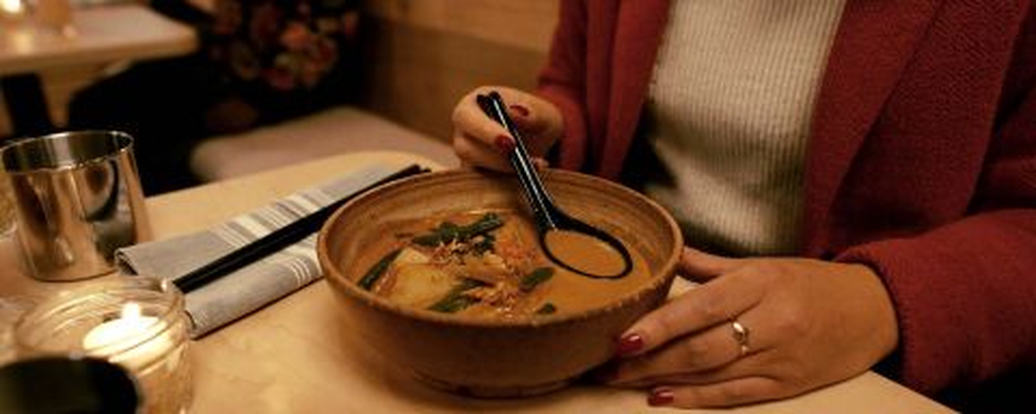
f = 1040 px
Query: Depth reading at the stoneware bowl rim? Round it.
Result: 48 centimetres
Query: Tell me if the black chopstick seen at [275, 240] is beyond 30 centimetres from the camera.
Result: Yep
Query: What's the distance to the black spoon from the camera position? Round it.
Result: 64 centimetres
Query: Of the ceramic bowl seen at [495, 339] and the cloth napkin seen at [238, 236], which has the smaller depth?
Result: The ceramic bowl
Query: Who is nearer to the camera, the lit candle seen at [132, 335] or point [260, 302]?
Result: The lit candle seen at [132, 335]
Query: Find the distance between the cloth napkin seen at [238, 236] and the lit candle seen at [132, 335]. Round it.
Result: 16 centimetres
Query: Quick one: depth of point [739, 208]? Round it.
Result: 82 centimetres
